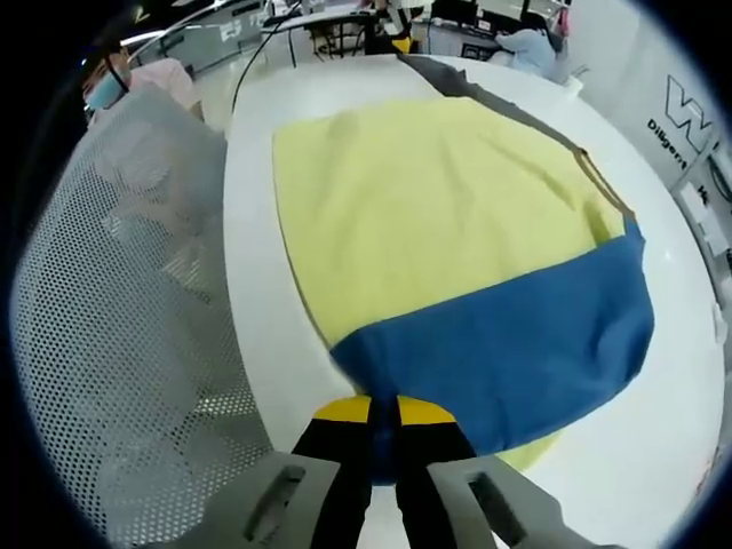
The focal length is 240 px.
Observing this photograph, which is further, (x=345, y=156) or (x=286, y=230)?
(x=345, y=156)

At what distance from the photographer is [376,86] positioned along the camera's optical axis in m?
0.27

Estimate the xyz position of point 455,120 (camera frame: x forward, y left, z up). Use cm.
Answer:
(22.0, -8.7, 19.0)

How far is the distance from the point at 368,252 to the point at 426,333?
61mm

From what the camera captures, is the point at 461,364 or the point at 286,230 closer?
the point at 461,364

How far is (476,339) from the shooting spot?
13.0 centimetres

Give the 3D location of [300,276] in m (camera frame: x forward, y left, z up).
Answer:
(0.144, 0.049, 0.006)

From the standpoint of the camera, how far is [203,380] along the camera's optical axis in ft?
0.37

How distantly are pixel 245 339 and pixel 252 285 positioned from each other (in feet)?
0.12

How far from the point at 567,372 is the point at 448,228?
0.13 metres

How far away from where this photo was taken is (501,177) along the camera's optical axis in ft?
0.60

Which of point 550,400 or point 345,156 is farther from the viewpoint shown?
point 345,156

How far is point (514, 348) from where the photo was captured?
0.13 m

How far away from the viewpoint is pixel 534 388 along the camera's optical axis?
0.12 metres

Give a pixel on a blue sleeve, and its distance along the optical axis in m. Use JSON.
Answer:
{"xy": [515, 343], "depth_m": 0.129}

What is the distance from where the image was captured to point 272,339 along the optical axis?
0.13m

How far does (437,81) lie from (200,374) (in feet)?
1.58

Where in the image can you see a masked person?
(114, 80)

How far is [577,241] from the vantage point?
16.2 centimetres
